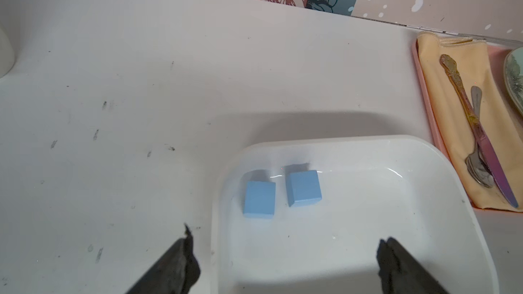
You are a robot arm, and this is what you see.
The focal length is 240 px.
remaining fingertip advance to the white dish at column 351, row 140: 15 cm.
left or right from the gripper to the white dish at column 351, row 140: Right.
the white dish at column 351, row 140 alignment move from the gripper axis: 7 cm to the right, 5 cm down.
